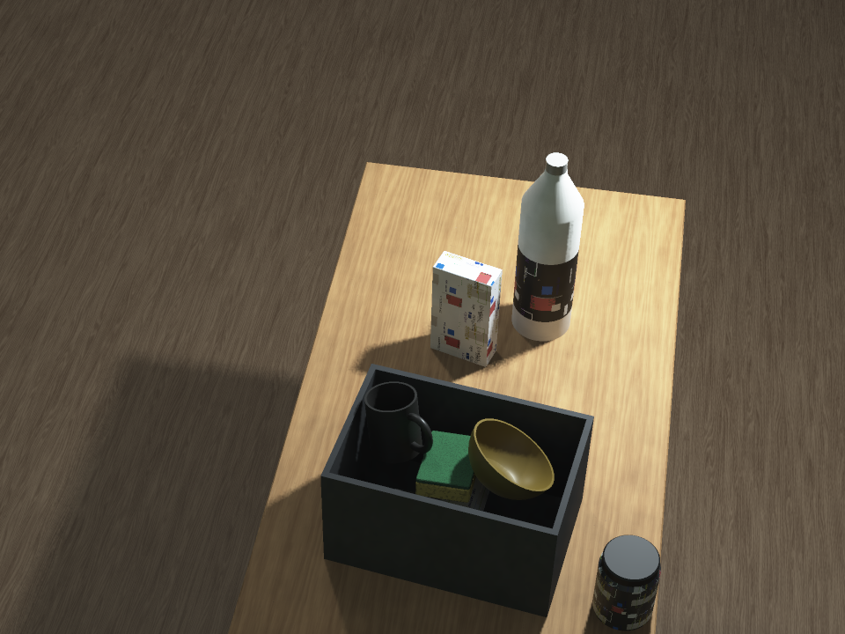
(1) I want to know how far point (700, 418) is from the camera. (in m) Return JSON.
Solution: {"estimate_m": 3.31}
(2) Ranking the box at (465, 308) and the jar at (627, 583) by distance from the camera, which comes out farther? Return JSON.
Solution: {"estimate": "box"}
(3) the camera and point (533, 129) less than 2 metres apart? Return JSON.
Solution: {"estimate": false}
(4) Work out how far the mug at (395, 423) is from the camera's viewpoint. (in m) Return JSON.
Solution: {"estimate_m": 2.03}
(5) Compute the depth of the bottle at (547, 254) in camera coordinates. (in m) Return JSON.
Solution: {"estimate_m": 2.26}
